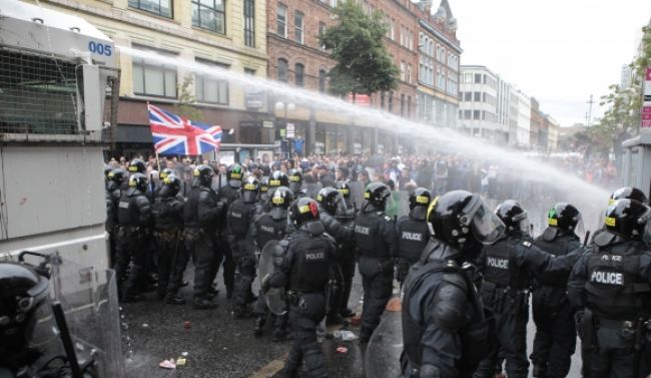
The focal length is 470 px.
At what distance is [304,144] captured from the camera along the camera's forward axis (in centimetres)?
3009

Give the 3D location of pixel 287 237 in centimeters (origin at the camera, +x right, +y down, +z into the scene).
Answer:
(-40, 51, 496)

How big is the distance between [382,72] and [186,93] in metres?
11.1

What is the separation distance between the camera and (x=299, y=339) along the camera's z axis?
4.59m

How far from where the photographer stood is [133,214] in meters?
7.31

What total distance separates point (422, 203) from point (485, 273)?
1510 millimetres

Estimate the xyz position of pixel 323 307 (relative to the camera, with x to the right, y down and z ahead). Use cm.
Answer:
(-2, 120, 477)

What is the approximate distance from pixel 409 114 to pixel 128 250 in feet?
139

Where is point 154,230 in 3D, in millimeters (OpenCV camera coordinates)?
(-2737, 658, 7539)

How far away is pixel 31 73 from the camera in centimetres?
359

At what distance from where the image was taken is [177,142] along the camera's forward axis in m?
11.3

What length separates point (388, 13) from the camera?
132ft

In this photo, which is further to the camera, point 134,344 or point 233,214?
point 233,214

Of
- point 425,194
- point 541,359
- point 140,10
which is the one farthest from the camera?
point 140,10

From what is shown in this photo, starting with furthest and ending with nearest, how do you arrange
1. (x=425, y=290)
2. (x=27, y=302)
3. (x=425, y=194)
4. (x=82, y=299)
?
(x=425, y=194)
(x=82, y=299)
(x=425, y=290)
(x=27, y=302)

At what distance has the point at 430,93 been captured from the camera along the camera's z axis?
52.7 metres

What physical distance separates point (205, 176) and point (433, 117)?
164 feet

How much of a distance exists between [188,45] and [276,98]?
6991 mm

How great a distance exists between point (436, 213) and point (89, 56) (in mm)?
3167

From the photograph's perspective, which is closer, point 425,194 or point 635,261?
point 635,261

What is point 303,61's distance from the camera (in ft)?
96.9

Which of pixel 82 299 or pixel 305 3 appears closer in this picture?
pixel 82 299

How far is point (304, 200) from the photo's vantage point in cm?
515
